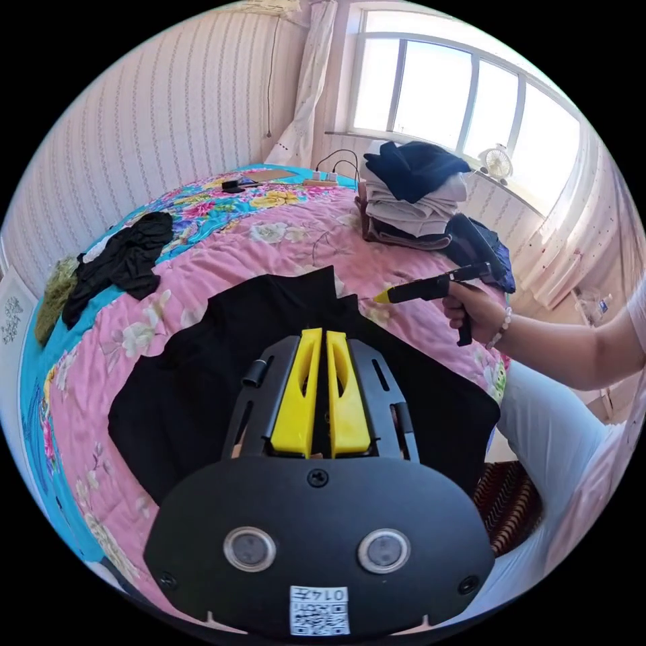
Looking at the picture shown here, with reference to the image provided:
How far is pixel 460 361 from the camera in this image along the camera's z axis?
1.060 ft

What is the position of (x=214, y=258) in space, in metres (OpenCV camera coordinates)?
(-0.292, -0.189, 0.428)

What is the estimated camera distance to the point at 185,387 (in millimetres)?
252

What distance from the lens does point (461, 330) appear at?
0.834ft

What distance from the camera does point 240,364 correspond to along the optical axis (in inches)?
11.35

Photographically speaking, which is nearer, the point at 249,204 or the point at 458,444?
the point at 458,444

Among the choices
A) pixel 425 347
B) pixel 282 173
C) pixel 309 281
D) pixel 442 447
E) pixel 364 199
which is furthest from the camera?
pixel 282 173

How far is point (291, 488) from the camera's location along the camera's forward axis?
4.3 centimetres

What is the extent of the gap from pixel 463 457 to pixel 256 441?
350 millimetres

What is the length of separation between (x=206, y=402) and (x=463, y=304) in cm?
41.4

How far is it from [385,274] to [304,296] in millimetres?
219

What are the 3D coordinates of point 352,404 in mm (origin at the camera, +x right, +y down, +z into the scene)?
(11, 31, 75)

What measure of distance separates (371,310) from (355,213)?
19.31 inches

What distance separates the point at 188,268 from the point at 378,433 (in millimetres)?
545

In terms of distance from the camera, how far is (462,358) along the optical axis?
327 millimetres

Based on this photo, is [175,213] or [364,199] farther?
[175,213]

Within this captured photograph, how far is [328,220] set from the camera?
589 millimetres

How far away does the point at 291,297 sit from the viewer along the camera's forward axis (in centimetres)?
37.1

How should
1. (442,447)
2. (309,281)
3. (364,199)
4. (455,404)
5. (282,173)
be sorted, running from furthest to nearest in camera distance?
(282,173) → (364,199) → (309,281) → (455,404) → (442,447)

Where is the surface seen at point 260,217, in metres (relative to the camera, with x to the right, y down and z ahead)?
(-0.236, -0.409, 0.594)

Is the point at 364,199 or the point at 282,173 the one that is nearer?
the point at 364,199

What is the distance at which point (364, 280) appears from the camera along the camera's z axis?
43.3cm

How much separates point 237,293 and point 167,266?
1.018ft
